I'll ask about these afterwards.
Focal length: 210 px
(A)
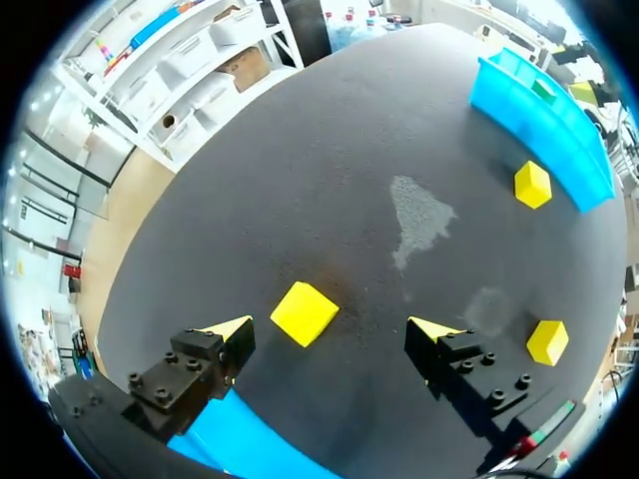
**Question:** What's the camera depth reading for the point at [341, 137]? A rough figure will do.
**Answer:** 18 cm

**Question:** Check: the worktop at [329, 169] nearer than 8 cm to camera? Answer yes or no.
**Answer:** No

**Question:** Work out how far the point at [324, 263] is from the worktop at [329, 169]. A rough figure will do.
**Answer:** 8 cm

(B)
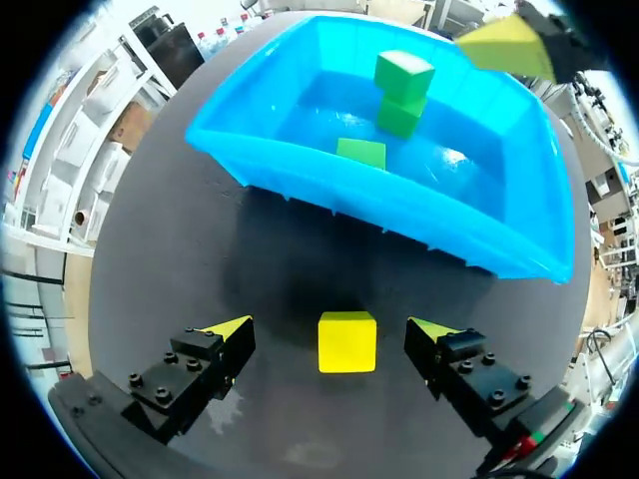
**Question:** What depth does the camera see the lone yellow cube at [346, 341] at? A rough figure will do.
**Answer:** 10 cm

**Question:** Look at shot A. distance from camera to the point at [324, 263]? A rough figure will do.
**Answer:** 16 cm

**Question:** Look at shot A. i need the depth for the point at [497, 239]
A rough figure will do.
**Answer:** 14 cm

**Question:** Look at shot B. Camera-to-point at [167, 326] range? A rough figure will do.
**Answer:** 13 cm

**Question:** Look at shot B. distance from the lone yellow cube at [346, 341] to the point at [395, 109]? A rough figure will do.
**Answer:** 15 cm

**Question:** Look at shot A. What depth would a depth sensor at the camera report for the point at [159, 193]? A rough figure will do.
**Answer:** 121 cm

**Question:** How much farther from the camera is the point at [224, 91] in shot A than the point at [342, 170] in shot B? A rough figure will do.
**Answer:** 80 cm

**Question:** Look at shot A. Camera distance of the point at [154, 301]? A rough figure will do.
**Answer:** 18 cm

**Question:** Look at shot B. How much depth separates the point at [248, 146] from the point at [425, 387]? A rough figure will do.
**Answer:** 4 cm

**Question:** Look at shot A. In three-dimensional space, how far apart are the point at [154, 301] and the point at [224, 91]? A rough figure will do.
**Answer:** 125 cm

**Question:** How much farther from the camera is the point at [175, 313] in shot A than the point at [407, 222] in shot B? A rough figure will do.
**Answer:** 6 cm

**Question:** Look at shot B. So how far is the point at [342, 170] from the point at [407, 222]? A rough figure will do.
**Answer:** 5 cm

